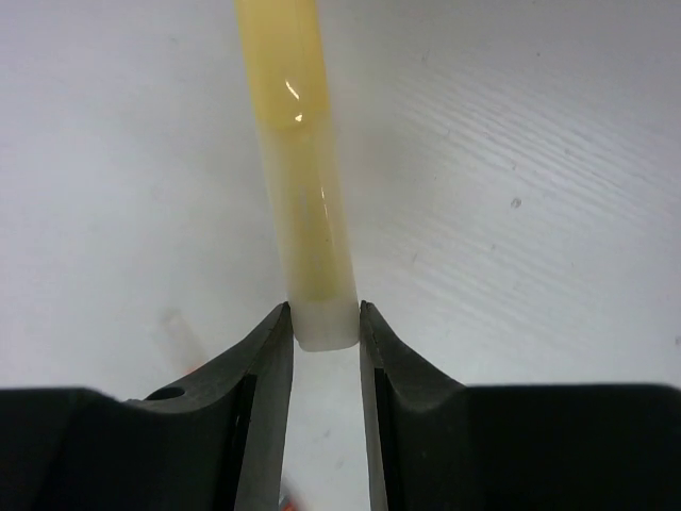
Pick the farther one: the point at <313, 95> or the point at <562, 451>.
Answer: point at <313, 95>
Which is further into the scene, the point at <467, 306> or the point at <238, 357>?
Answer: point at <467, 306>
please estimate depth for the point at <22, 115>
Report lengths in cm.
Answer: 19.2
